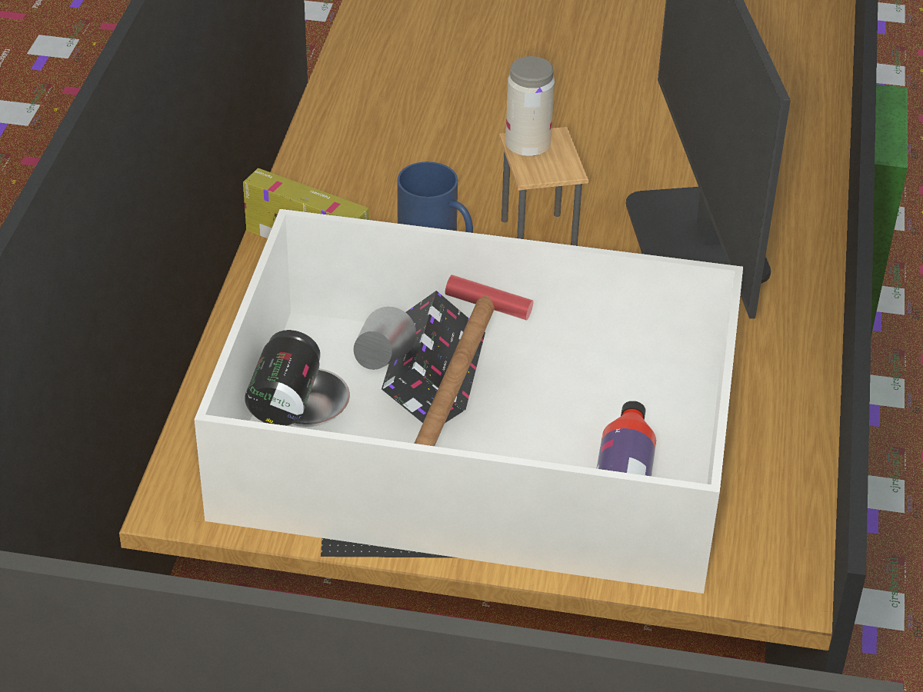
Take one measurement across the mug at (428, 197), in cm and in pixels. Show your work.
Physical size: about 8.1 cm
Edges: (398, 197), (457, 197)
Size in pixels = 457 - 398 = 59 px
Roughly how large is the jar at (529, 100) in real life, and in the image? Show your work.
Physical size: about 13.7 cm
Edges: (527, 156), (532, 56)
Size in pixels = sqrt((532 - 527)^2 + (156 - 56)^2) = 100 px
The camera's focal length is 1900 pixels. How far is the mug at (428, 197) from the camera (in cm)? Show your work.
Depth = focal length * physical size / size in pixels = 1900 * 8.1 / 59 = 260.8 cm
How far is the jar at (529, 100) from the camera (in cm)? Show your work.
Depth = focal length * physical size / size in pixels = 1900 * 13.7 / 100 = 260.3 cm
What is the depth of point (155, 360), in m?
3.165
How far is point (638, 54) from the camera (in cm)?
306.2
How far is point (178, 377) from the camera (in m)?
3.319
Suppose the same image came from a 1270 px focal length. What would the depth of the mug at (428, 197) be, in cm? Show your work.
Depth = focal length * physical size / size in pixels = 1270 * 8.1 / 59 = 174.4 cm
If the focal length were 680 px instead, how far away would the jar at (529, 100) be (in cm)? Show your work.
Depth = focal length * physical size / size in pixels = 680 * 13.7 / 100 = 93.2 cm
